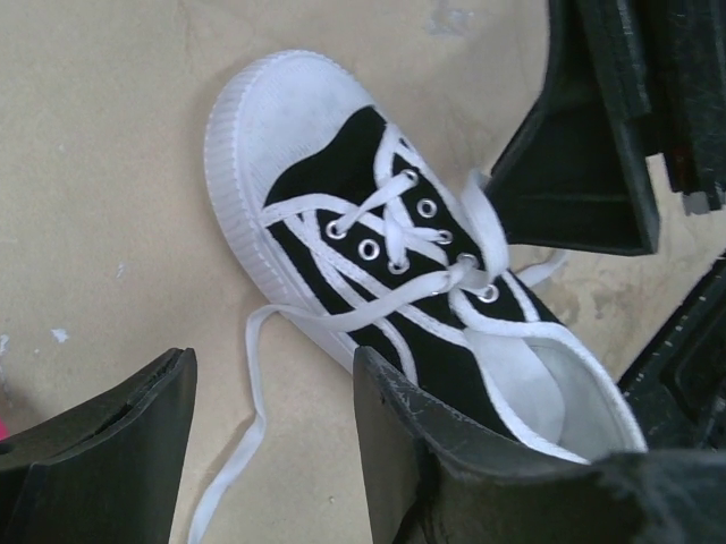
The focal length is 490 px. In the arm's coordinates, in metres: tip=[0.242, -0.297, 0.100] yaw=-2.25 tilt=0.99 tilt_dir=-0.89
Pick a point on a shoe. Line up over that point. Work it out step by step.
Shoe: pixel (373, 255)
Spot straight below the gripper: (224, 350)
Error right in the picture: about 0.052 m
Error up in the picture: about 0.041 m
Picture right, in the arm's axes = (cos(yaw), sin(yaw)) = (cos(-2.25), sin(-2.25)) = (-0.628, -0.778)
Picture up, in the arm's axes = (-sin(yaw), cos(yaw)) = (0.778, -0.628)
Move = error right * picture right + error up * picture up = 0.052 * (-0.628, -0.778) + 0.041 * (0.778, -0.628) = (-0.001, -0.066) m
Target = tip + move = (0.242, -0.297) + (-0.001, -0.066) = (0.241, -0.363) m
Distance to move = sqrt((-0.001)^2 + (-0.066)^2) = 0.066 m
Lined up to begin with (within 0.02 m)? 0.066 >= 0.02, so no
